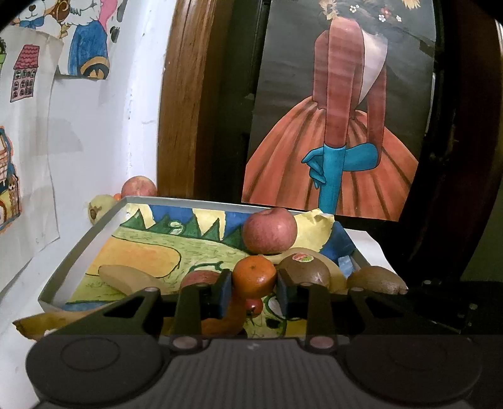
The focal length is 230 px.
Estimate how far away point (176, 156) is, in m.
0.421
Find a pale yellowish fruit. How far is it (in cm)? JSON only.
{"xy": [99, 208], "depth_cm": 29.7}
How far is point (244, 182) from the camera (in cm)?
68.2
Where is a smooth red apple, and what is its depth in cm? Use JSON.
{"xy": [269, 231], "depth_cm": 28.5}
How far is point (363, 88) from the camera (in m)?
0.558
